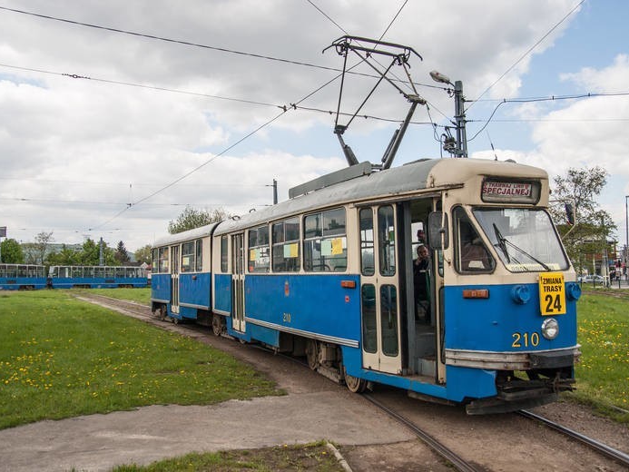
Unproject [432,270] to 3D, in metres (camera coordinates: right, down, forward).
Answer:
(1.48, 0.44, 7.09)

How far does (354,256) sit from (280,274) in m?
2.80

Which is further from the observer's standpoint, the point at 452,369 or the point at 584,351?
the point at 584,351

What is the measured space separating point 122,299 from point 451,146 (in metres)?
25.2

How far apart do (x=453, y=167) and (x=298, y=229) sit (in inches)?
145

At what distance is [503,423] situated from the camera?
22.3ft

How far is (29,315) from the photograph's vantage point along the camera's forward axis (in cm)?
1811

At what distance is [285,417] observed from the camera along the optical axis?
721 centimetres

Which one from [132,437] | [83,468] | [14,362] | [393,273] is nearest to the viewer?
[83,468]

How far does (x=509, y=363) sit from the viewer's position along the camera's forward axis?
620cm

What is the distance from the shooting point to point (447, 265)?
21.9ft

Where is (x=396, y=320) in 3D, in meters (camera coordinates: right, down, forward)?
(1.07, 1.11, 7.43)

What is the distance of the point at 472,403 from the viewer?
6412 millimetres

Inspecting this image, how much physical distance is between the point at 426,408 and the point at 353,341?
132 cm

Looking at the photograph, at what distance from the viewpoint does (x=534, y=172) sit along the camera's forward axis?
711 cm

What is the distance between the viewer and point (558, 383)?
644 cm

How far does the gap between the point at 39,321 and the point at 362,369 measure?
38.4ft

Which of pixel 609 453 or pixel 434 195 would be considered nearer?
pixel 609 453

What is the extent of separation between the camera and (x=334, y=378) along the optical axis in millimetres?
9044

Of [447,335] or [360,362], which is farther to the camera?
[360,362]

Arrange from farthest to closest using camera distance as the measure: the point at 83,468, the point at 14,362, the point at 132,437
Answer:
the point at 14,362 > the point at 132,437 > the point at 83,468

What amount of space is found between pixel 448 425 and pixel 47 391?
5656 mm

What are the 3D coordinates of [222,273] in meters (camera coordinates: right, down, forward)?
(-2.34, 0.96, 14.54)
